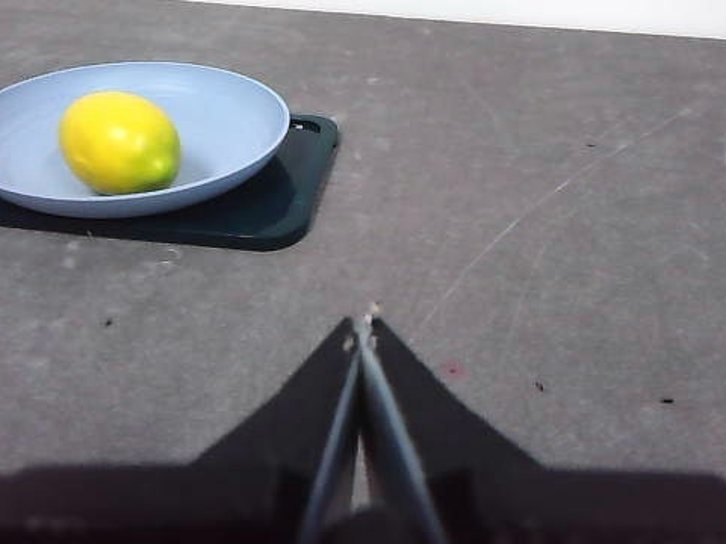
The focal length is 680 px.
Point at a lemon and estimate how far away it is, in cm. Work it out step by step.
Position in the image: (118, 138)
Edge pixels: (119, 92), (119, 192)
Apparent span = 192 - 92 = 100 px
Physical span ~ 5.8 cm
Depth = focal length * physical span / apparent span = 680 * 5.8 / 100 = 39.4 cm
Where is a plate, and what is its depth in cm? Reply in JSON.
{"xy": [230, 121], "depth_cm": 47.4}
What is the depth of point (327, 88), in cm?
57.2
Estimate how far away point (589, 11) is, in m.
0.731
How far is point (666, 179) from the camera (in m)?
0.457
